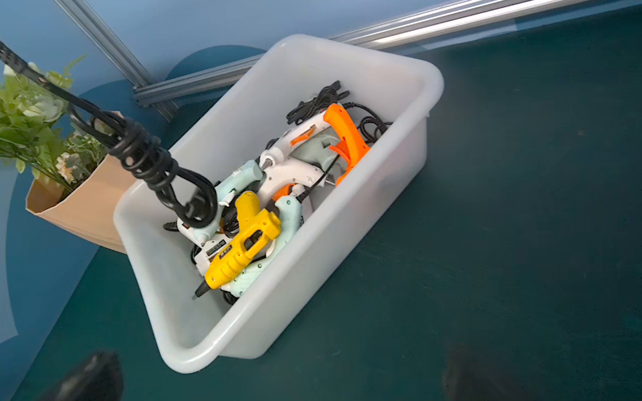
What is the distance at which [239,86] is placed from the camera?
1.755ft

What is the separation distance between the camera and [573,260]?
0.363 meters

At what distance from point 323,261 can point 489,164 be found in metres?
0.232

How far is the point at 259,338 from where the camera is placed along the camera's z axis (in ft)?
1.261

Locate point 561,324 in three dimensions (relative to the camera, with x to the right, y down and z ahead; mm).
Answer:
(207, 100, 341)

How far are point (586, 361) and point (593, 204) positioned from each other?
14.4 cm

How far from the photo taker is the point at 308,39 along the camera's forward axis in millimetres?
529

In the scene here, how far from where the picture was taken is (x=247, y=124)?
55.9cm

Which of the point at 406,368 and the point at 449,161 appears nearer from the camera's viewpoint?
the point at 406,368

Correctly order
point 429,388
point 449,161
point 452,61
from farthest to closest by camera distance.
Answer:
point 452,61
point 449,161
point 429,388

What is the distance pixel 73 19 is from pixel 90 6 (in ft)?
0.139

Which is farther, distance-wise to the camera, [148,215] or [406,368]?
[148,215]

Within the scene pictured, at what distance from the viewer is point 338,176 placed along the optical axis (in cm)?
50.4

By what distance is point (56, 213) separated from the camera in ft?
1.482

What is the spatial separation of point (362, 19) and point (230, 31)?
256 mm

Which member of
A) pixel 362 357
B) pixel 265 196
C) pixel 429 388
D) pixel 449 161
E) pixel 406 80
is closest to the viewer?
pixel 429 388

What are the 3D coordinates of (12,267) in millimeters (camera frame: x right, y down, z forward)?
(-562, 115, 563)

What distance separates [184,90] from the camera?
0.740 metres

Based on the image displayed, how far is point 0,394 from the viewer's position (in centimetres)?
55.7

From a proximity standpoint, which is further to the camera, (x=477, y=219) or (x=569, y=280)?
(x=477, y=219)

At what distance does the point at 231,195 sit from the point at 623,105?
18.91 inches

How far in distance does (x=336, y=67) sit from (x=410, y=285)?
29.9 cm

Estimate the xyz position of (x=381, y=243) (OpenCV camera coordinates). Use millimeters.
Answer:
(72, 47, 443)
